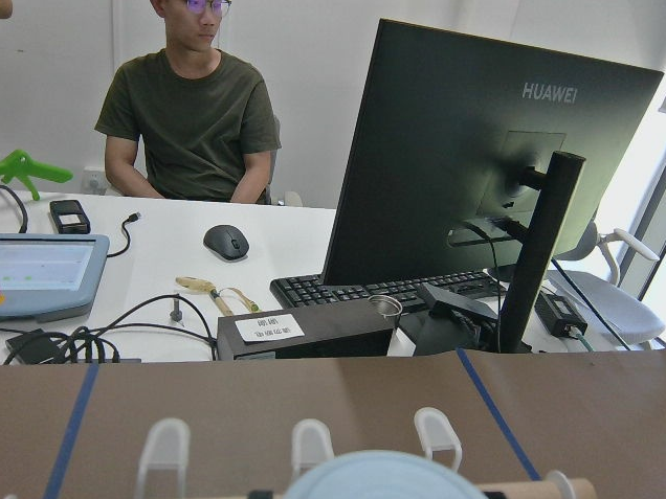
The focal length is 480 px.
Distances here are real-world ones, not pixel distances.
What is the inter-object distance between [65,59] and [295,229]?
154.0 cm

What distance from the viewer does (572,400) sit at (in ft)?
1.77

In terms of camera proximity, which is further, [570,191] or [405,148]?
[570,191]

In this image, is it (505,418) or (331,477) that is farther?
(505,418)

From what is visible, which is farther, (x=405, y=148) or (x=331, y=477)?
(x=405, y=148)

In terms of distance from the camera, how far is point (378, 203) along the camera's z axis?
0.58 m

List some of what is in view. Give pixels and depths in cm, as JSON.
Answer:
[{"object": "person", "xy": [192, 104], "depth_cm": 138.7}]

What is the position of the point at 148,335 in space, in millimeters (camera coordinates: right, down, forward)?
(-262, 122, 687)

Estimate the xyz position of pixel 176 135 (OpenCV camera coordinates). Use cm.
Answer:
(-45.4, -33.1, 140.4)

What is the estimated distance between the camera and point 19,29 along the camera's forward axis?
1887 millimetres

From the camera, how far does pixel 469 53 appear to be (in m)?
0.52

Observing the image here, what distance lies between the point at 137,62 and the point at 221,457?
1.30m

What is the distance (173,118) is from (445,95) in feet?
3.46

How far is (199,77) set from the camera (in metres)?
1.38

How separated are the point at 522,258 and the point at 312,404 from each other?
1.176ft

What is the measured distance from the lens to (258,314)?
657mm

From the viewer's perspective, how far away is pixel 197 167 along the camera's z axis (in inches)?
56.01

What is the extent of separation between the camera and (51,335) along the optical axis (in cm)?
54.6
